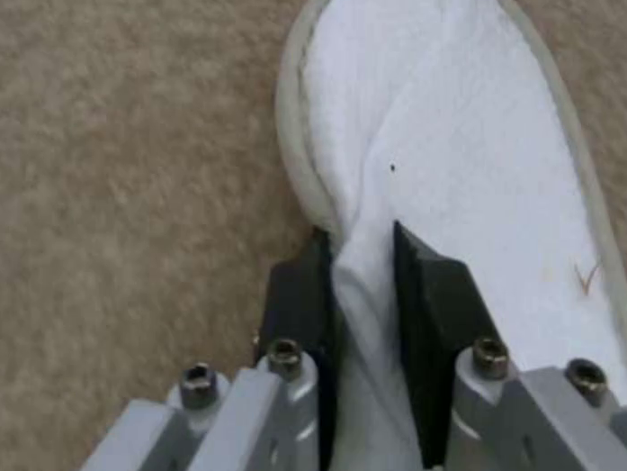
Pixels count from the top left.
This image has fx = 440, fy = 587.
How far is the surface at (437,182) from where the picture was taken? ~0.152 m
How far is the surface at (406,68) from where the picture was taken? ~0.160 m
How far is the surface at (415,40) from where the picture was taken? ~0.163 m
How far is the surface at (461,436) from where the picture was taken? ~0.085 m
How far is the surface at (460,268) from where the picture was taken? ~0.109 m
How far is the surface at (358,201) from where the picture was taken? ~0.135 m
